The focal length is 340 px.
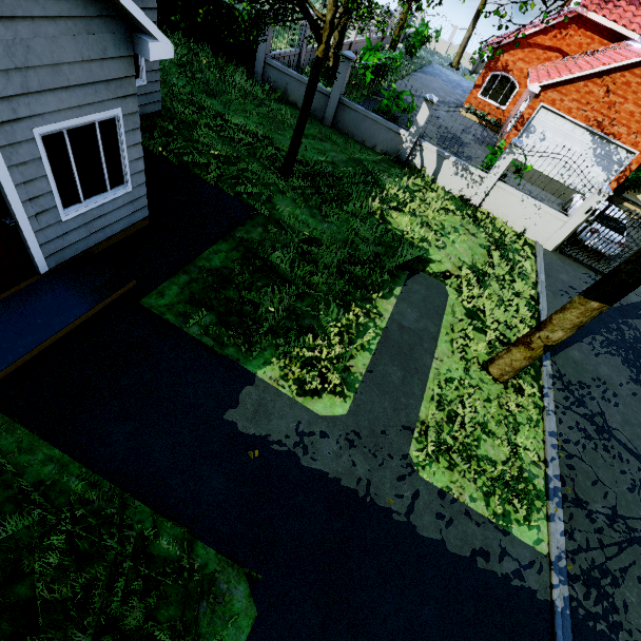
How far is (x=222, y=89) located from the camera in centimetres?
1229

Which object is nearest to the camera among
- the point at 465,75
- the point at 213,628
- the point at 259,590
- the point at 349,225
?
the point at 213,628

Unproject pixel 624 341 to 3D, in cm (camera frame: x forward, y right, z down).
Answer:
(1039, 949, 63)

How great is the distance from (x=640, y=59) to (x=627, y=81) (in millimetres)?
850

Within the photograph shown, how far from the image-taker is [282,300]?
272 inches

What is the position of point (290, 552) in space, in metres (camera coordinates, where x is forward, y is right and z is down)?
(4.41, -0.38, 3.01)

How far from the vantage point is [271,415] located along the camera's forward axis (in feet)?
17.7

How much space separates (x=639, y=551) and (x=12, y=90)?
11652 millimetres

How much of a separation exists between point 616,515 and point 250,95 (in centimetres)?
1566

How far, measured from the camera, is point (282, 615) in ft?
13.2

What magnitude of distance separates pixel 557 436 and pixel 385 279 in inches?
201

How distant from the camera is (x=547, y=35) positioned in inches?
733

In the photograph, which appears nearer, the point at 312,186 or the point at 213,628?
the point at 213,628

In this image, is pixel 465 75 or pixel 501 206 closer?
pixel 501 206

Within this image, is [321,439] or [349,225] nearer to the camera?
[321,439]

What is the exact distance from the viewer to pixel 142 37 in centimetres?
465

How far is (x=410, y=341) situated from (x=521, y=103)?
19624mm

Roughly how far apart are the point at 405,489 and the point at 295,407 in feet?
7.12

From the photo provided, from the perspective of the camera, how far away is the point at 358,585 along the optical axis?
441 centimetres

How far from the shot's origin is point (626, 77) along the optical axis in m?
14.4

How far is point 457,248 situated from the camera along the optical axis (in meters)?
10.3

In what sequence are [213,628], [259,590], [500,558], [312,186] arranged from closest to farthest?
1. [213,628]
2. [259,590]
3. [500,558]
4. [312,186]

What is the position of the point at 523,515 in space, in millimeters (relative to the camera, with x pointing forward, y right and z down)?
(5773, 3486, 3330)
